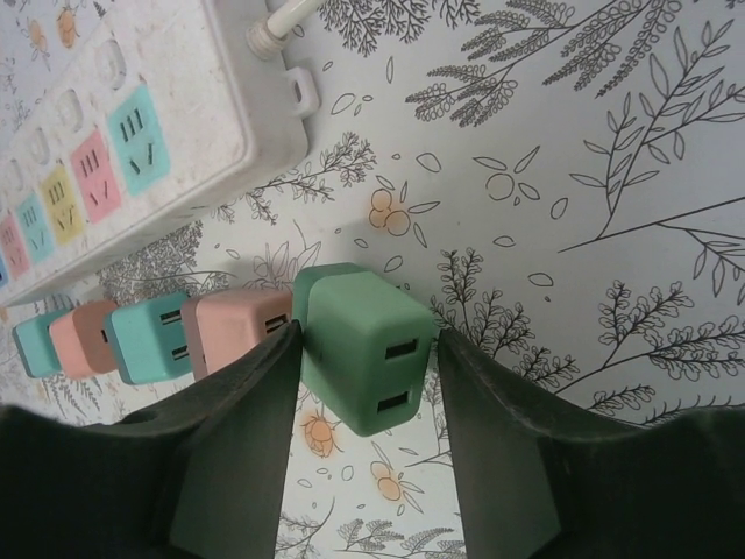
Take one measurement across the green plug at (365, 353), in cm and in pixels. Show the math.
Actual size ≈ 5.3 cm
Endpoints: (365, 268), (365, 436)
Apparent size = 436 - 268 = 168 px
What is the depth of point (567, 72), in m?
0.116
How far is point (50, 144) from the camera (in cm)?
21.9
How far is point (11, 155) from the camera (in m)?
0.248
